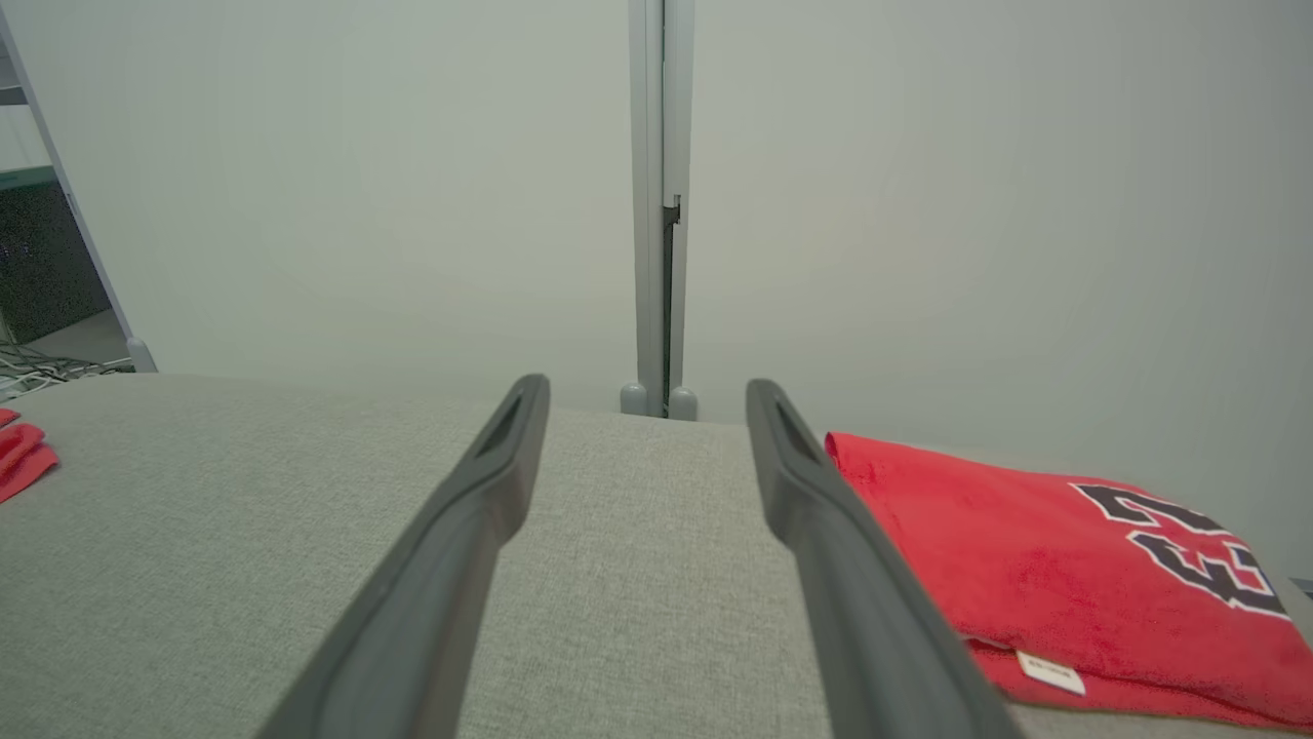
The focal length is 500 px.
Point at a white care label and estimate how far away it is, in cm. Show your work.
Pixel: (1046, 670)
Edge pixels: (1020, 663), (1083, 684)
Apparent size = sqrt((1083 - 1020)^2 + (684 - 663)^2) = 66 px
Real size ≈ 2.7 cm
Distance from the camera = focal length * real size / apparent size = 500 * 2.7 / 66 = 20.5 cm
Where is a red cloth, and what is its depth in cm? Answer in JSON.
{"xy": [1073, 571], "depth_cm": 22.4}
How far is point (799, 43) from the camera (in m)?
0.501
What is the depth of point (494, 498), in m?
0.079
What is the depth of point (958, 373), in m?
0.609
